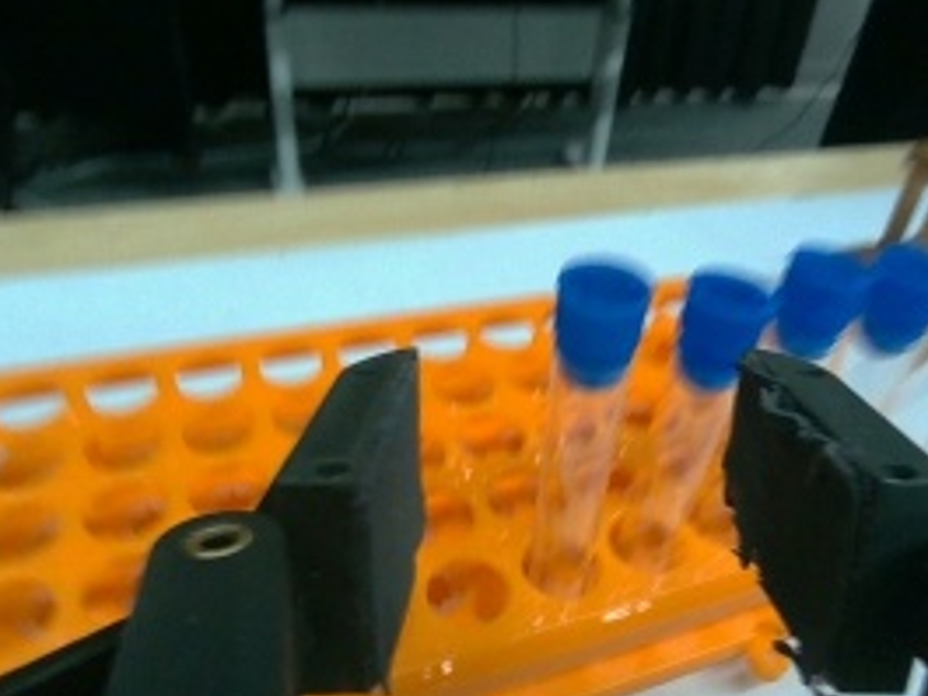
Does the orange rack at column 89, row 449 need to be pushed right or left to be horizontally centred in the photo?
right

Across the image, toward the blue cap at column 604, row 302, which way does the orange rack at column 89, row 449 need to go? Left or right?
right

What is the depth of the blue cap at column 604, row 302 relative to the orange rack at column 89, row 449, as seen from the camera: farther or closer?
closer

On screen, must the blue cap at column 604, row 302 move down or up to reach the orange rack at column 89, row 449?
down

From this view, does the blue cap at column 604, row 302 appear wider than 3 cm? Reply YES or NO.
NO

